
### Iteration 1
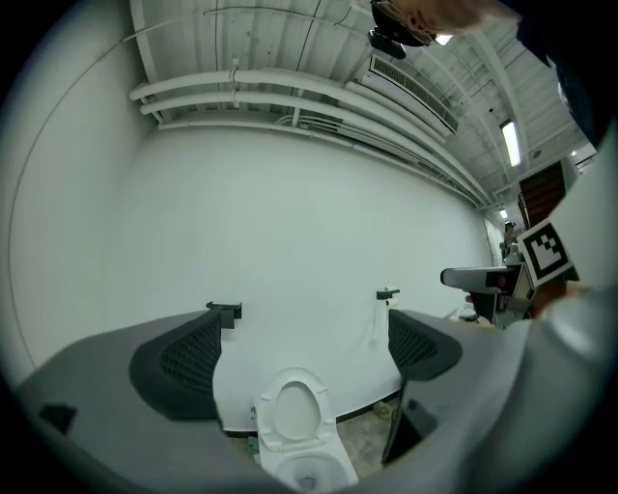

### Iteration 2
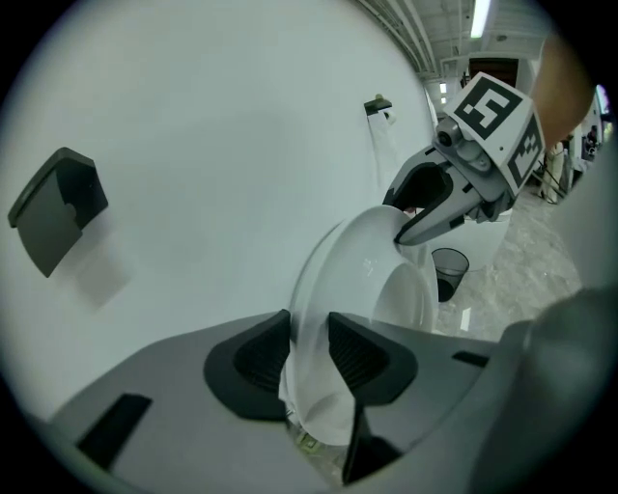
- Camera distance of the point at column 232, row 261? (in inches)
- 12.4 inches.
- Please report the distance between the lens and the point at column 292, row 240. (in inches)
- 16.3 inches.
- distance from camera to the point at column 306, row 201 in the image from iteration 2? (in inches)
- 16.4 inches.
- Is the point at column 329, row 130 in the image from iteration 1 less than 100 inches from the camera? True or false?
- True.
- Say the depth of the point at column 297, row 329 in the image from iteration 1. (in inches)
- 32.2 inches.
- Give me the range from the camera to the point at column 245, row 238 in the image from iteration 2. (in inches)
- 12.8 inches.
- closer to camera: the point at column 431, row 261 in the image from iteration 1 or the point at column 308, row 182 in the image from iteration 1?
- The point at column 308, row 182 in the image from iteration 1.
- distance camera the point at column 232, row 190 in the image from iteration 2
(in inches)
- 11.1 inches.
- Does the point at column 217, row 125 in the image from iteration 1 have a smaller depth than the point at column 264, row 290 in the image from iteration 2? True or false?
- False.
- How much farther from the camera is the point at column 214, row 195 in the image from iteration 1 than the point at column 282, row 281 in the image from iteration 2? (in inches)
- 17.8 inches.
